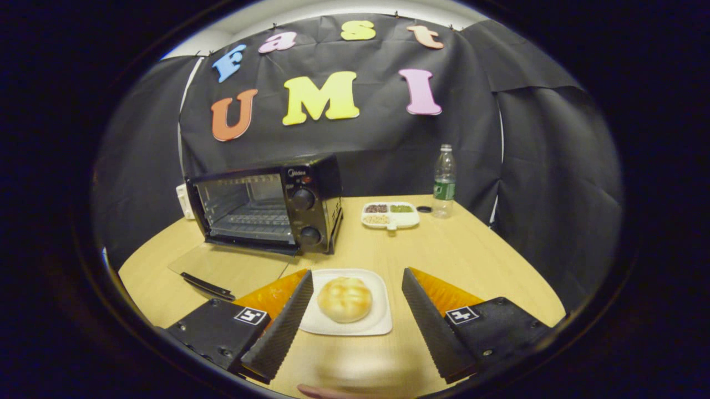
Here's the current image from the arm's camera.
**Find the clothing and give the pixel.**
I can't find the clothing in this picture.

**What's the distance between the spot at (442,137) and the spot at (351,269) (cm)?**
Around 77.1cm, point to point.

**Give a pixel on a bun, and its distance along the optical axis in cm.**
(344,298), 19.0cm

**For this photo, is the spot at (271,193) or the spot at (331,270) closer to the camera?**
Looks like the spot at (331,270).

